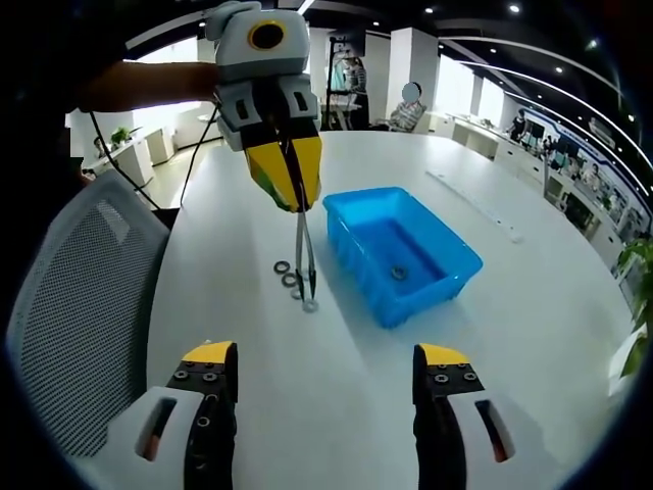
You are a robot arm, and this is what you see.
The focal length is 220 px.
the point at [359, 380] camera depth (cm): 15.2
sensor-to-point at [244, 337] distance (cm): 17.6
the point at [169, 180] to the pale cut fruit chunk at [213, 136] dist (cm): Not visible.
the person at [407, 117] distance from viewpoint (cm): 178.0
